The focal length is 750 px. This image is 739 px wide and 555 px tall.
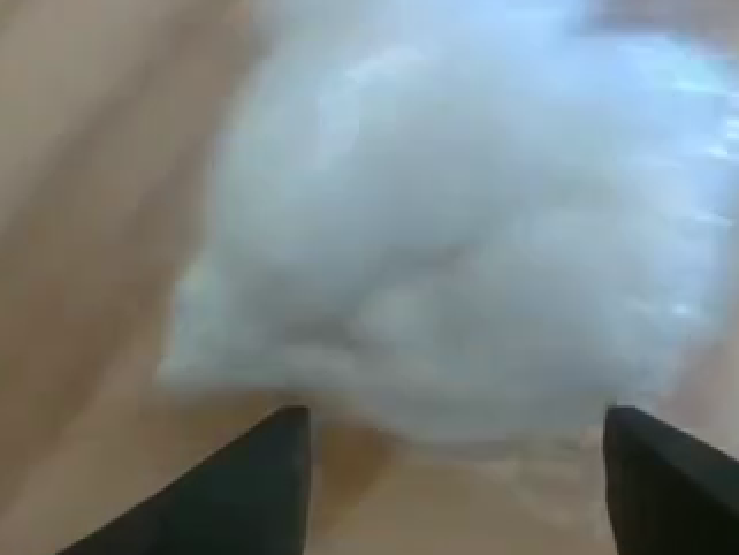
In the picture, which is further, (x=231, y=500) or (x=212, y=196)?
(x=212, y=196)

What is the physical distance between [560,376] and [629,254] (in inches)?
0.87

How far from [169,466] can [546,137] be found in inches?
3.10

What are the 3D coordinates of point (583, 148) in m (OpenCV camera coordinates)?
(0.033, -0.020, 0.114)

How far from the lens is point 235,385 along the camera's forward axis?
12.1 centimetres

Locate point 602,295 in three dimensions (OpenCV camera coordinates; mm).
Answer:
(36, 3, 115)

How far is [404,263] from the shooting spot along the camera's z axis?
11.4 cm

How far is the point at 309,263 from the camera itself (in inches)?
4.47

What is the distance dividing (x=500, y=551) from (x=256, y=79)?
0.09 m

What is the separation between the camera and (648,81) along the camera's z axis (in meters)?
0.12

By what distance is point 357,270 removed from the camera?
114 mm

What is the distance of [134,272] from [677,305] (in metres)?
0.09

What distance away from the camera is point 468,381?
0.385 feet

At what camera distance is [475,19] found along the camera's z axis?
4.62 inches

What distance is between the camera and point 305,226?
11.3 centimetres

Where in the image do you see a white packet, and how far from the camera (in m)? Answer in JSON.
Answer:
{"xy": [463, 150], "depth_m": 0.112}

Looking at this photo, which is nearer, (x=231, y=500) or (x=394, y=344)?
(x=231, y=500)
